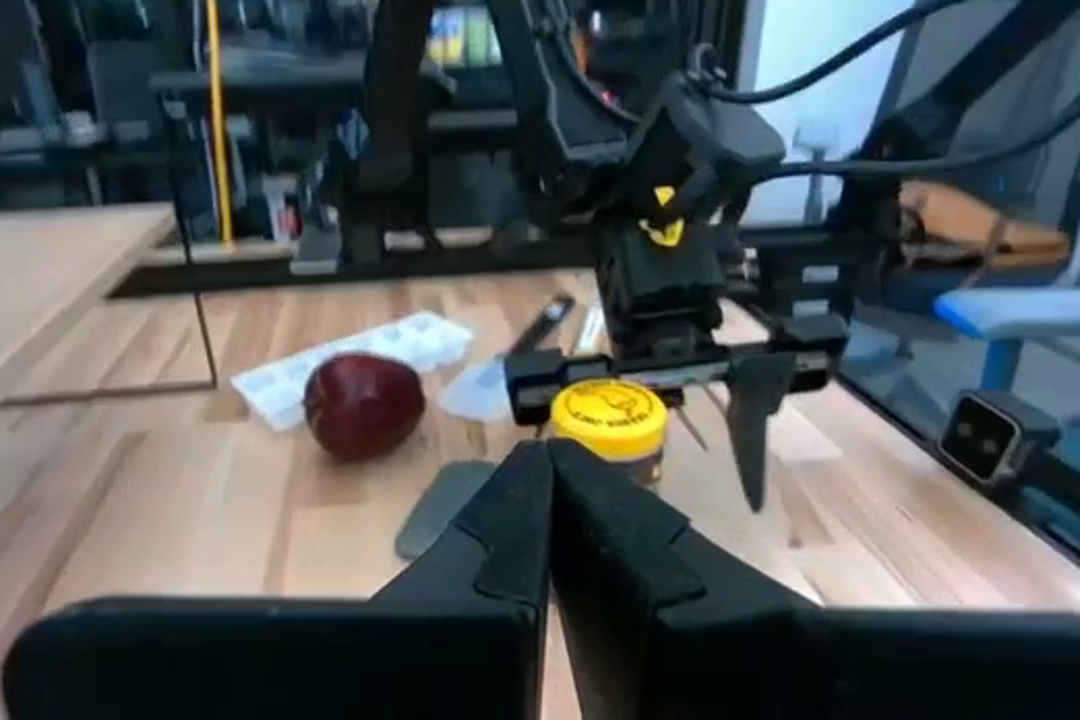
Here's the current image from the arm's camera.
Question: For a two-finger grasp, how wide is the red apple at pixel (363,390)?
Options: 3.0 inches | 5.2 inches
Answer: 3.0 inches

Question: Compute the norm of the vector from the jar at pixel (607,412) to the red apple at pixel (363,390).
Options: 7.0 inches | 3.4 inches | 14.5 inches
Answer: 7.0 inches

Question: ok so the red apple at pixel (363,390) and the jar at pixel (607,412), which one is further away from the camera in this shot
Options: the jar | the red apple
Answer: the red apple

